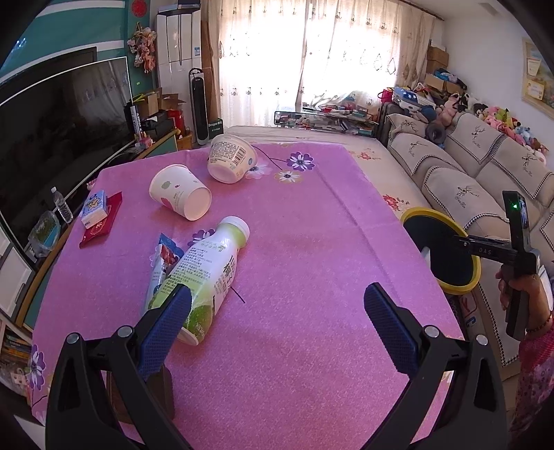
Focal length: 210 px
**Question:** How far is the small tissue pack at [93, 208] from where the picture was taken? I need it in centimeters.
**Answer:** 27.9 centimeters

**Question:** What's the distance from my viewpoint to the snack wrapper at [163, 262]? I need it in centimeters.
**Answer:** 20.7 centimeters

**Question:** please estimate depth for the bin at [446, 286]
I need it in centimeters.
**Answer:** 27.2 centimeters

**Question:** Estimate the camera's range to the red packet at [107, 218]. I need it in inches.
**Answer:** 11.7 inches

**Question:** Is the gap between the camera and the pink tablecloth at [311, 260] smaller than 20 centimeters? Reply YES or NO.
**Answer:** NO

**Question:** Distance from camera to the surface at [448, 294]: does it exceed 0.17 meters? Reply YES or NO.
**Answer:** YES

